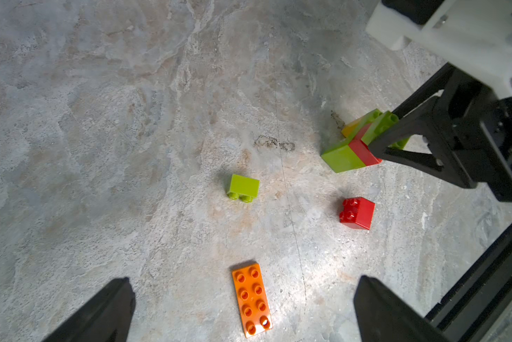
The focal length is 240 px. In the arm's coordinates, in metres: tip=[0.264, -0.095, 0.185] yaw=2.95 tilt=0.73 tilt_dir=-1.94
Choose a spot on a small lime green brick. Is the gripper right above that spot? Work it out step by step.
Small lime green brick: pixel (243, 190)
Where the gripper would land: (217, 243)
Offset right in the image: about 0.025 m
Offset up in the image: about 0.054 m
Image right, in the arm's axes = (cos(yaw), sin(yaw)) = (cos(2.95), sin(2.95)) = (-0.982, 0.190)
Image up, in the arm's axes = (-sin(yaw), cos(yaw)) = (-0.190, -0.982)
Move = offset right * image right + offset up * image up = 0.025 * (-0.982, 0.190) + 0.054 * (-0.190, -0.982) = (-0.035, -0.048) m
New position = tip + move = (0.264, -0.095) + (-0.035, -0.048) = (0.229, -0.143) m
Distance to move = sqrt((-0.035)^2 + (-0.048)^2) = 0.059 m
Lined up (within 0.02 m)? 0.059 >= 0.02, so no
